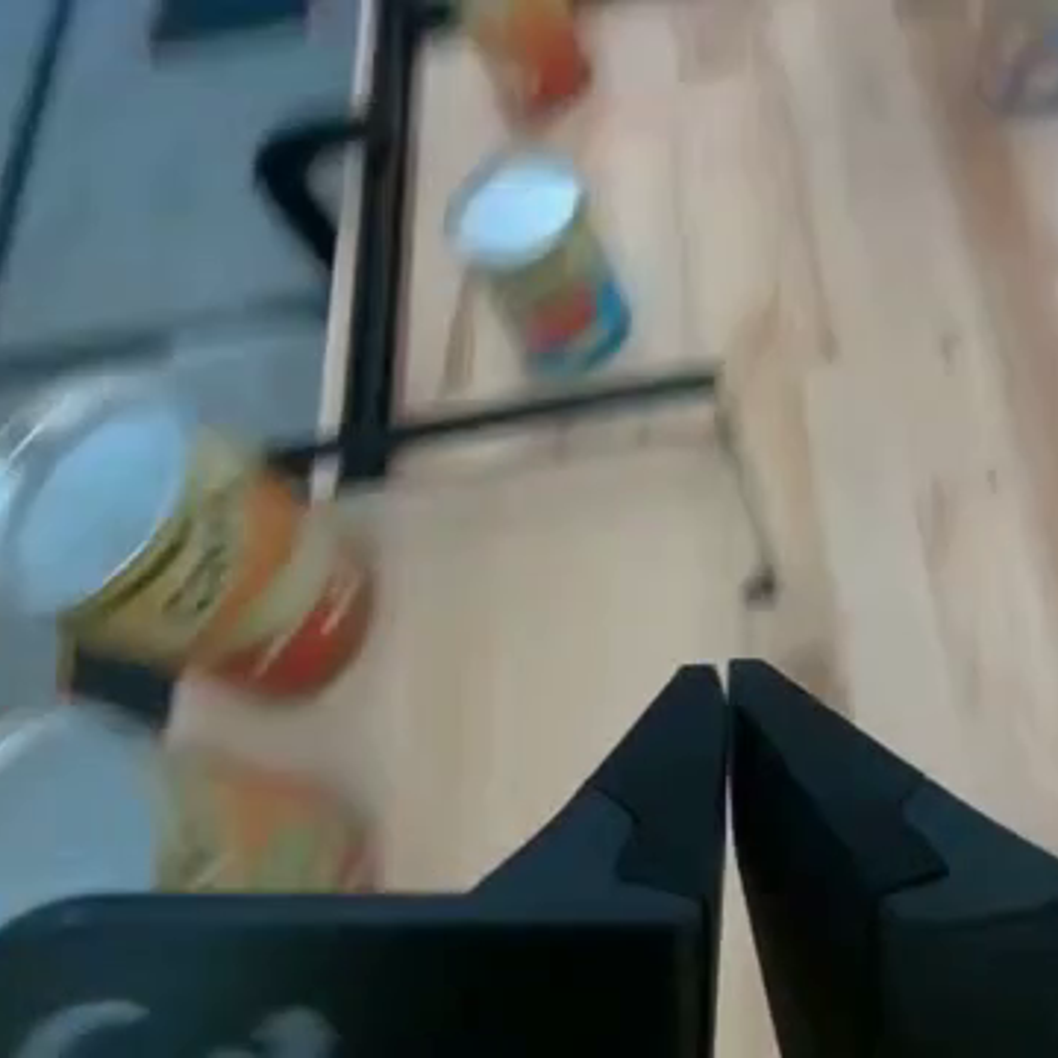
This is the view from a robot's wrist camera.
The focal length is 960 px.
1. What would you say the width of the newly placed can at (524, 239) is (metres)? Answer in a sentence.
The newly placed can at (524, 239) has a width of 0.058 metres.
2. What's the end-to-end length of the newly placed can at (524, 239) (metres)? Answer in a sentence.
Taking its longest dimension, the newly placed can at (524, 239) measures about 0.111 metres.
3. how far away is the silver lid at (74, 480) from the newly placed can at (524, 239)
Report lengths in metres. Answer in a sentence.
Going straight from the newly placed can at (524, 239) to the silver lid at (74, 480) covers 0.253 metres.
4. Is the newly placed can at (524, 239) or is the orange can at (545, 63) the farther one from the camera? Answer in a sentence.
Between the newly placed can at (524, 239) and the orange can at (545, 63), the more distant from the lens is the orange can.
